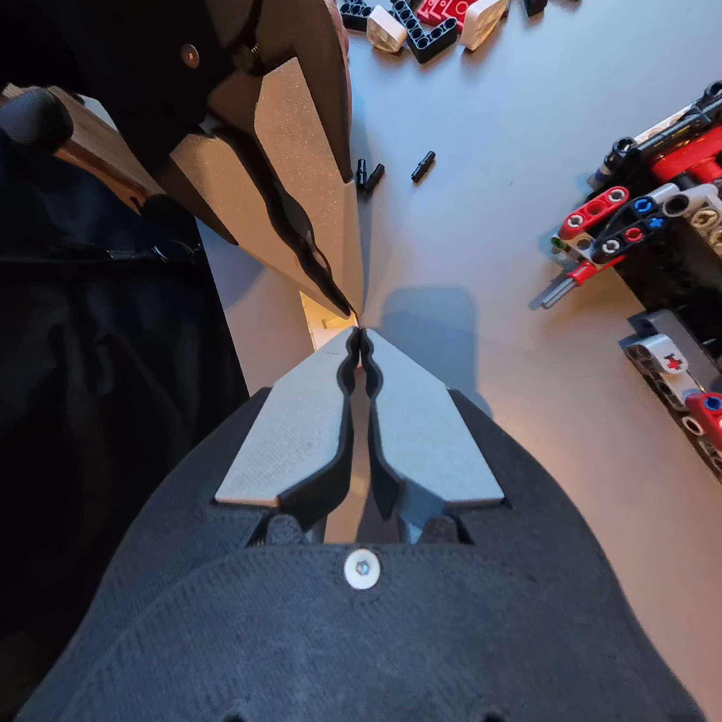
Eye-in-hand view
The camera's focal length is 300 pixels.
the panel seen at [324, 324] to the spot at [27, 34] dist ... 12 inches
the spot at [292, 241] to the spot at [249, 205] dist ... 1 inch
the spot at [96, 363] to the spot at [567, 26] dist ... 12 inches
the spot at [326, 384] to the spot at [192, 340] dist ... 7 inches
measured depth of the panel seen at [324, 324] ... 7 inches
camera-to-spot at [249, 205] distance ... 5 inches
